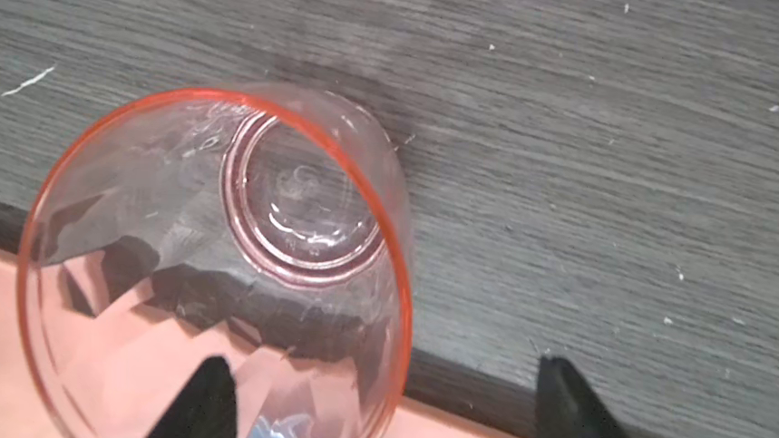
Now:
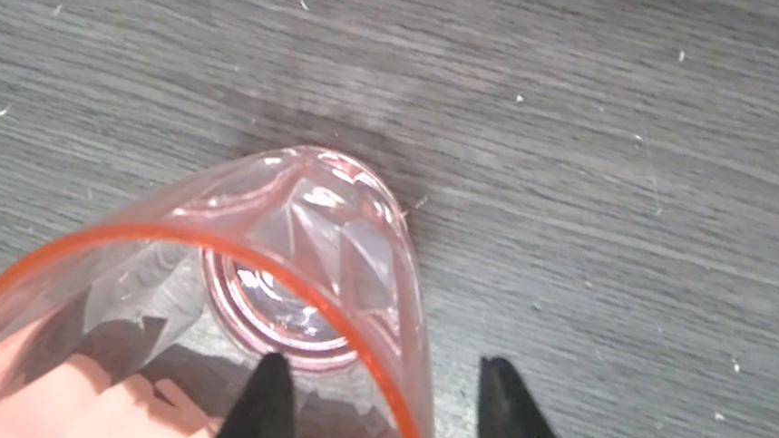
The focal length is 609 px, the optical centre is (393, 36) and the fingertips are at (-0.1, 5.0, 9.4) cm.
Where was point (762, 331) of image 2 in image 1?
[701, 243]
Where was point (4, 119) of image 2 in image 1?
[52, 75]
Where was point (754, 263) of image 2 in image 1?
[693, 184]
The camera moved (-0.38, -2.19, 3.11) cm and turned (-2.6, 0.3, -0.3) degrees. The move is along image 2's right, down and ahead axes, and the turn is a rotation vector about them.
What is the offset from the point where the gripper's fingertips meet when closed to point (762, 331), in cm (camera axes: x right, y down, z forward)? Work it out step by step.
Same point in image 1: (701, 243)
Lens distortion: small
With the camera's turn undone = (701, 243) rotated by (2.6, -0.3, 0.3) degrees = (692, 214)
Shift in y = 214 − 331 = -117 px
Pixels from centre = 214 − 36 = 178 px
Depth = (focal length × move down − pixels from centre × move ahead) / shift = (609 × (-2.19) − 178 × 3.11) / (-117) = (-1333.71 − 553.58) / (-117) = -1887.29 / (-117) = 16.1 cm
Right of the camera ≈ 9.8 cm
Down from the camera ≈ 7.3 cm
Offset = (right, down, depth) − fingertips = (9.8, 7.3, 16.1) − (-0.1, 5.0, 9.4) = (9.9, 2.3, 6.7) cm
Between the fingers? no
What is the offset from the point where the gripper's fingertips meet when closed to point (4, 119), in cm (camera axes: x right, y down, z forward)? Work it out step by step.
Same point in image 1: (52, 75)
Lens distortion: small
With the camera's turn undone = (52, 75) rotated by (2.6, -0.3, 0.3) degrees = (48, 46)
Shift in y = 46 − 119 = -73 px
Pixels from centre = 46 − 36 = 10 px
Depth = (focal length × move down − pixels from centre × move ahead) / shift = (609 × (-2.19) − 10 × 3.11) / (-73) = (-1333.71 − 31.1) / (-73) = -1364.81 / (-73) = 18.7 cm
Right of the camera ≈ -11.9 cm
Down from the camera ≈ 2.3 cm
Offset = (right, down, depth) − fingertips = (-11.9, 2.3, 18.7) − (-0.1, 5.0, 9.4) = (-11.8, -2.7, 9.3) cm
Between the fingers? no
